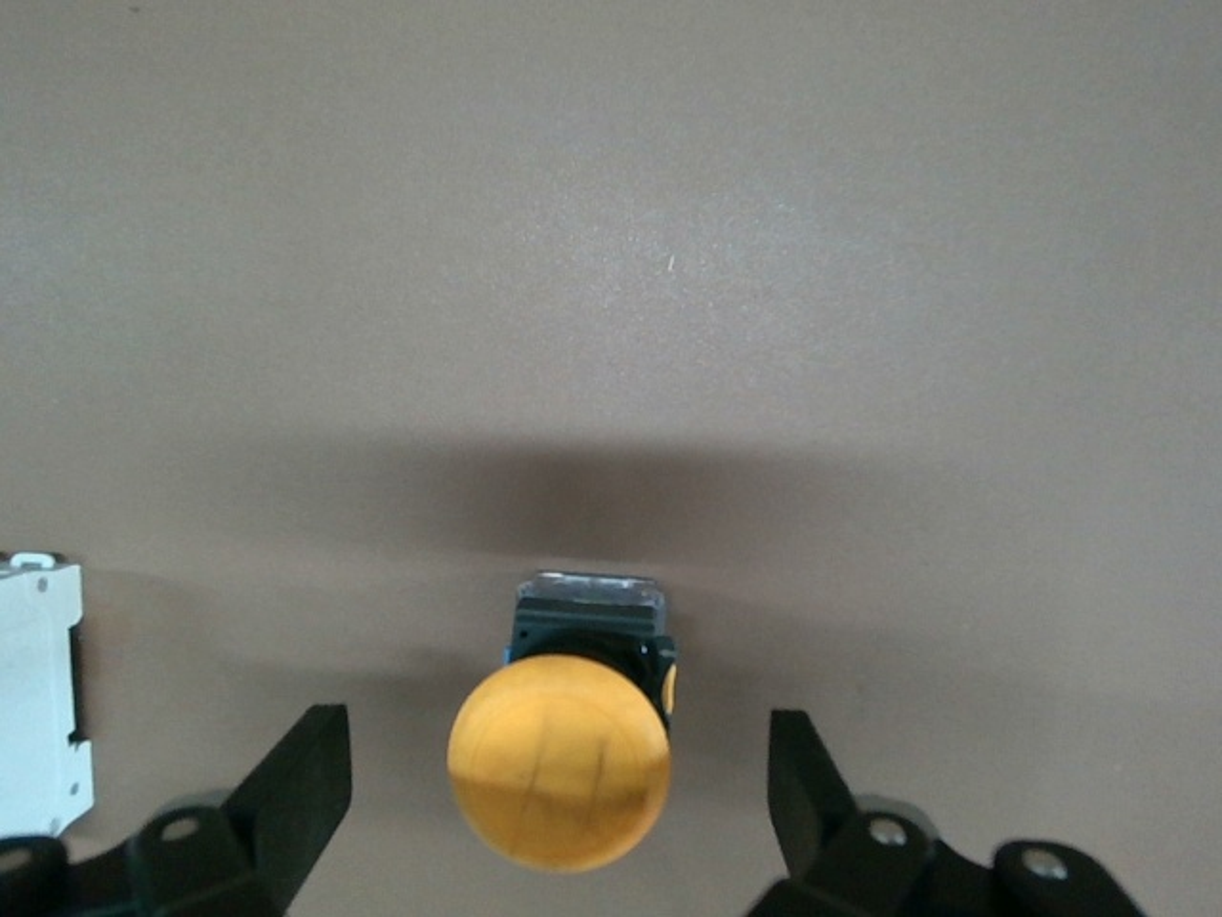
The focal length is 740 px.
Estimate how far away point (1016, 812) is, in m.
0.202
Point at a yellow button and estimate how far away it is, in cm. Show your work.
Position in the image: (558, 763)
Edge pixels: (447, 763), (669, 763)
Apparent span = 669 - 447 = 222 px
Actual span ≈ 3.8 cm
Distance from the camera = focal length · actual span / apparent span = 740 · 3.8 / 222 = 12.7 cm
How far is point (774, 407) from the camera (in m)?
0.194
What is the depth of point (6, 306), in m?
0.200
